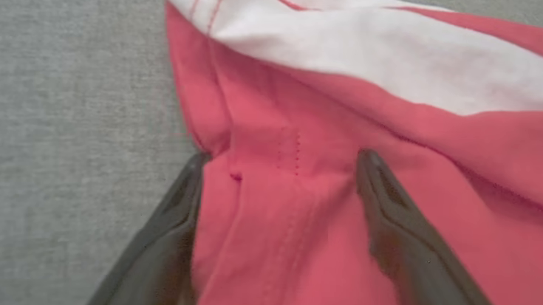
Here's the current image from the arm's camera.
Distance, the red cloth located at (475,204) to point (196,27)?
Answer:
91 mm.
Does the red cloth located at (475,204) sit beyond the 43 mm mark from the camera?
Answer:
Yes.
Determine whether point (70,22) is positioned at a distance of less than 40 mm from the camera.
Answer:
No.
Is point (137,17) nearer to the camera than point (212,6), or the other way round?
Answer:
Point (212,6).
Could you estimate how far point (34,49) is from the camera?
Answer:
103 mm.
